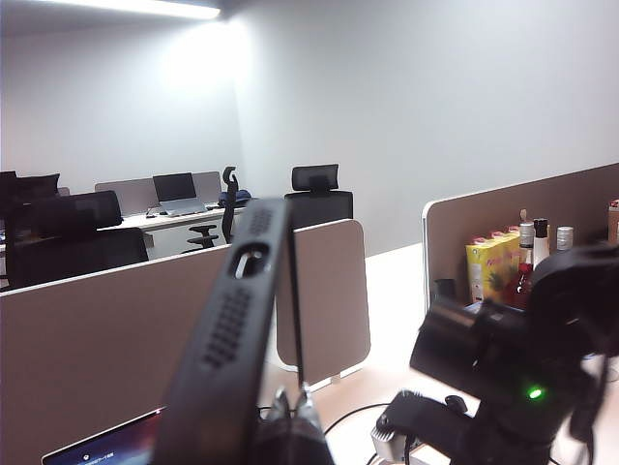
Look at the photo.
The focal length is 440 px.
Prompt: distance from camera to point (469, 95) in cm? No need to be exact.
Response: 253 cm

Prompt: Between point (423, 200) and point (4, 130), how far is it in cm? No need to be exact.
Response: 379 cm

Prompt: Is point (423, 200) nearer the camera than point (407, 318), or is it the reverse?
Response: point (407, 318)

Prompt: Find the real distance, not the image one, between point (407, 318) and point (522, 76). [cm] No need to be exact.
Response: 165 cm

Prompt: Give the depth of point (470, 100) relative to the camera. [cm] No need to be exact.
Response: 253 cm

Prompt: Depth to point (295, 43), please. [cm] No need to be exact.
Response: 382 cm

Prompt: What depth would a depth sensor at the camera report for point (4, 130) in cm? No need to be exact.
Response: 401 cm

